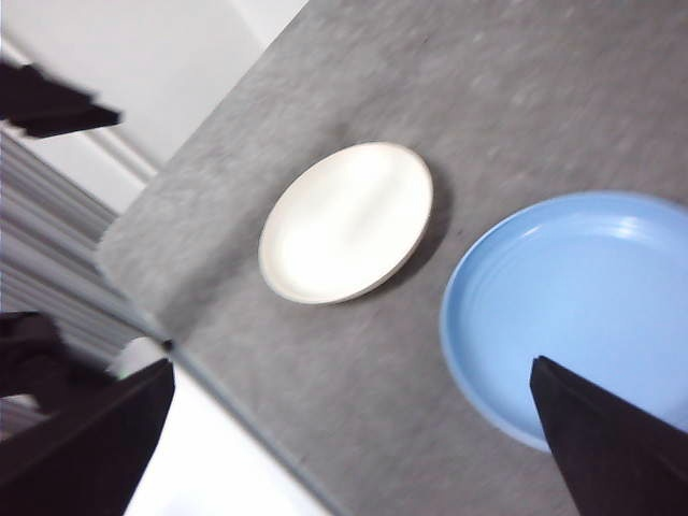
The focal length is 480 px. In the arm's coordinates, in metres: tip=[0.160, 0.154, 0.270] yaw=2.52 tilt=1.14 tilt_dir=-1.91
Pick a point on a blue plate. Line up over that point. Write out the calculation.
Blue plate: at (581, 312)
Going straight down, the gripper lands: below the image
Gap right in the image ≈ 0.049 m
Gap up in the image ≈ 0.140 m
Image right, in the arm's axes = (cos(yaw), sin(yaw)) = (cos(2.52), sin(2.52)) = (-0.813, 0.582)
Image up, in the arm's axes = (-sin(yaw), cos(yaw)) = (-0.582, -0.813)
Move = gap right × image right + gap up × image up = 0.049 × (-0.813, 0.582) + 0.140 × (-0.582, -0.813) = (-0.121, -0.085) m
New position = tip + move = (0.160, 0.154) + (-0.121, -0.085) = (0.039, 0.069) m
Distance to move = √((-0.121)² + (-0.085)²) = 0.148 m
Lined up before the move (within 0.02 m)? 0.148 ≥ 0.02, so no
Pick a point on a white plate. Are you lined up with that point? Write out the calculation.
White plate: at (346, 220)
Going straight down, the gripper lands: below the image
Gap right in the image ≈ -0.143 m
Gap up in the image ≈ 0.307 m
Image right, in the arm's axes = (cos(yaw), sin(yaw)) = (cos(2.52), sin(2.52)) = (-0.813, 0.582)
Image up, in the arm's axes = (-sin(yaw), cos(yaw)) = (-0.582, -0.813)
Move = gap right × image right + gap up × image up = -0.143 × (-0.813, 0.582) + 0.307 × (-0.582, -0.813) = (-0.062, -0.333) m
New position = tip + move = (0.160, 0.154) + (-0.062, -0.333) = (0.098, -0.179) m
Distance to move = √((-0.062)² + (-0.333)²) = 0.339 m
Lined up (within 0.02 m)? 0.339 ≥ 0.02, so no
